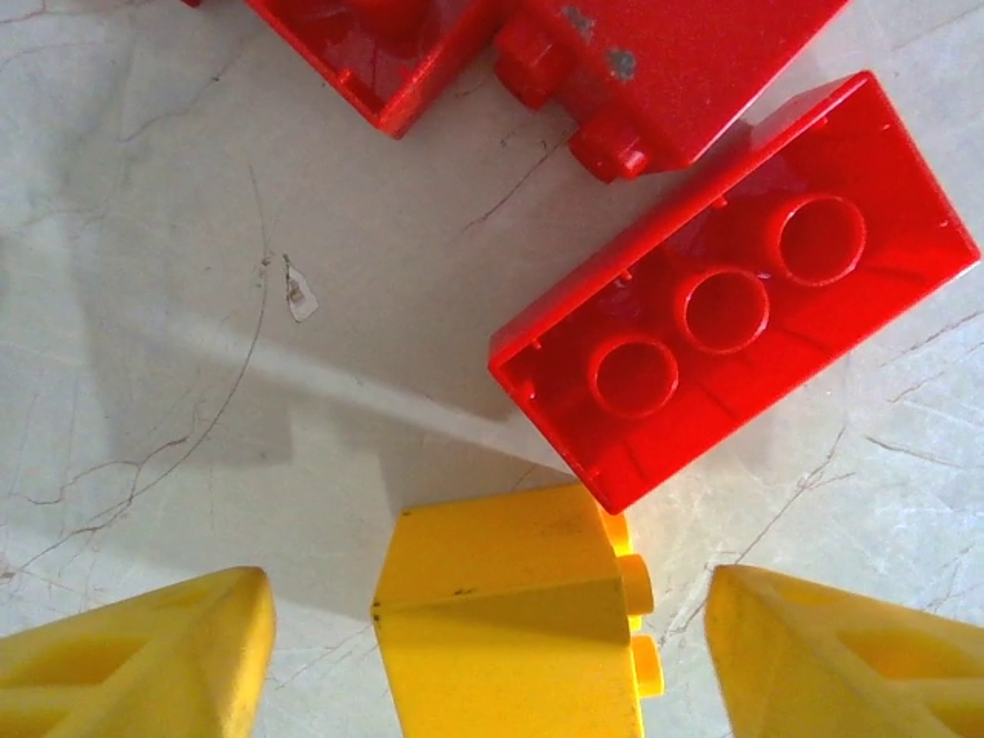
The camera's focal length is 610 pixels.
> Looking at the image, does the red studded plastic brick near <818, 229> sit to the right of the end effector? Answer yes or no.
Yes.
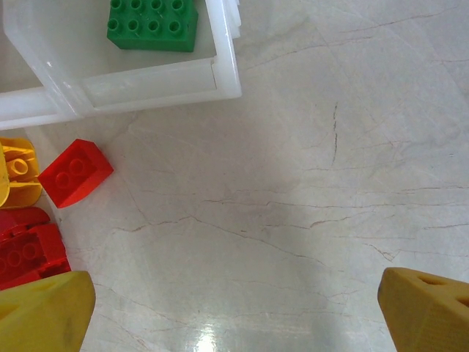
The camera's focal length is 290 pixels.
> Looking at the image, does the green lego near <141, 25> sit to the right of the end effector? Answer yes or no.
No.
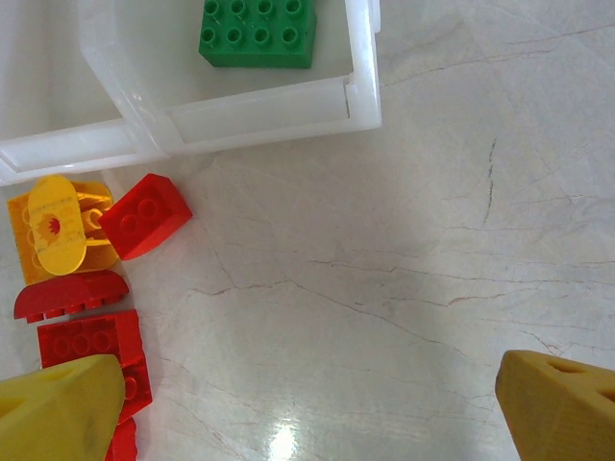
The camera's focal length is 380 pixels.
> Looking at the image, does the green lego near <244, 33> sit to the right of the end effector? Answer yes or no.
No.
